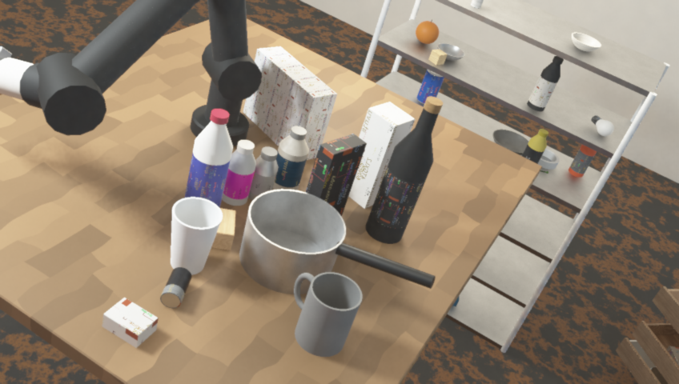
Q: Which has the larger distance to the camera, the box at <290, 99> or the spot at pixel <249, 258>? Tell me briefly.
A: the box at <290, 99>
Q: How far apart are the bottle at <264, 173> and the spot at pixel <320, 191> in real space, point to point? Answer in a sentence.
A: I get 0.12 m.
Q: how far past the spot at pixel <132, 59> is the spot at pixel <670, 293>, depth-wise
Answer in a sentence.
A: The spot at pixel <670, 293> sits 1.26 m further back.
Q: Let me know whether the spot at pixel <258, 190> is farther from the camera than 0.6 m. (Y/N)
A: Y
